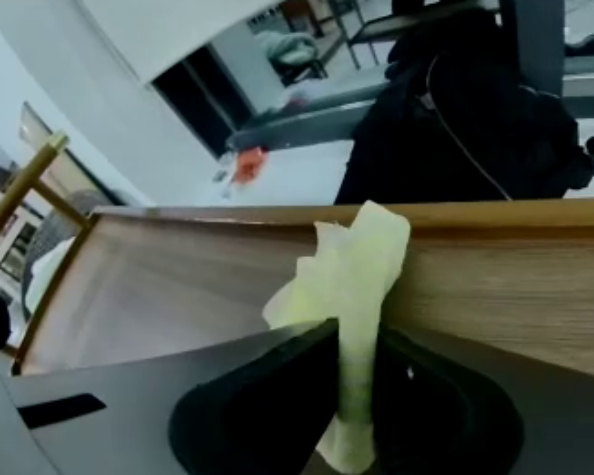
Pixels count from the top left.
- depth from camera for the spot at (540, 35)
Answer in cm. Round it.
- around 23 centimetres
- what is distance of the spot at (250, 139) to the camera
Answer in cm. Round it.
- around 85 centimetres
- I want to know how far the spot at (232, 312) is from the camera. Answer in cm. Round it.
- around 15 centimetres
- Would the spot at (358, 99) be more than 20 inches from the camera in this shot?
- yes
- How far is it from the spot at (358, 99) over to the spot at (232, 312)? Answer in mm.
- around 674 millimetres
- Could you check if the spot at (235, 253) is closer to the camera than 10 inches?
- yes
